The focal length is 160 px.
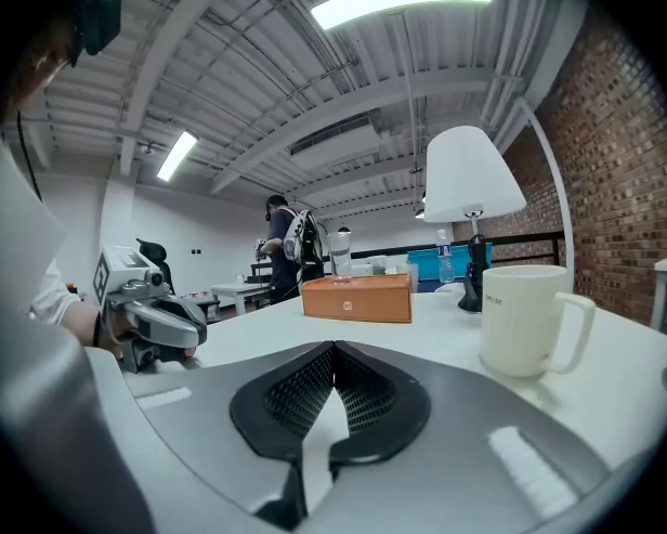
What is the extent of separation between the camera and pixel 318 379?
0.084 meters

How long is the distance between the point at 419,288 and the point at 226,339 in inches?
24.52

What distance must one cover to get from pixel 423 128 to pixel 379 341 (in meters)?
3.261

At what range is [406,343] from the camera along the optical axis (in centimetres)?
21.2

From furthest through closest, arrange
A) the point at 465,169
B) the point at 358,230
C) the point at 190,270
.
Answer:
1. the point at 358,230
2. the point at 190,270
3. the point at 465,169

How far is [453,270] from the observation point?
60.9 centimetres

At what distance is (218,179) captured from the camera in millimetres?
2781

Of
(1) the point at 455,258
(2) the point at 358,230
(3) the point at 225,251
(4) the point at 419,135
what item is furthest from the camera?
(2) the point at 358,230

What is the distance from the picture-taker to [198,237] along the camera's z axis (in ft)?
9.630

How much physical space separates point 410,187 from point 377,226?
151.6cm

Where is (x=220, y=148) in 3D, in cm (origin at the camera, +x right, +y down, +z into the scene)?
(-196.4, -203.0, 210.8)

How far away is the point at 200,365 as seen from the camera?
0.174 m

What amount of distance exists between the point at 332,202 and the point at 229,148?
3.177 metres

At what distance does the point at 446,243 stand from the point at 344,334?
0.601 m

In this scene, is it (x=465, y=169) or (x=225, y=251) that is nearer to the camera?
(x=465, y=169)

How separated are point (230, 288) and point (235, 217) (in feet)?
10.769

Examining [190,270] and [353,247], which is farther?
[353,247]

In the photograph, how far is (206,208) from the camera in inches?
119.50

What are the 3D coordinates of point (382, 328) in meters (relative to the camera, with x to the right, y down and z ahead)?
(0.087, 0.109, 0.274)

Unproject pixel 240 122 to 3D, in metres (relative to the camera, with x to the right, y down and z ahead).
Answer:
(-1.354, -2.089, 1.708)

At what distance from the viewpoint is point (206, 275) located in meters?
3.076

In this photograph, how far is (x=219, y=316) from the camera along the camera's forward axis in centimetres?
143.2

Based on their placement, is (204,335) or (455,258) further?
(455,258)
